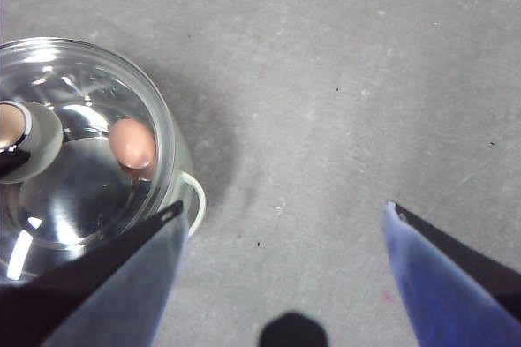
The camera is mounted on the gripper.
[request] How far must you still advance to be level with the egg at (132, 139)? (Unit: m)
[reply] 0.268
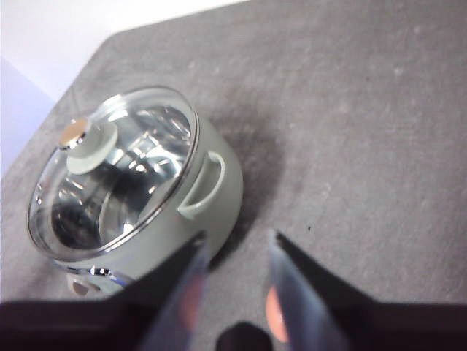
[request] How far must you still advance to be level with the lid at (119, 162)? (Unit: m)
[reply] 0.339
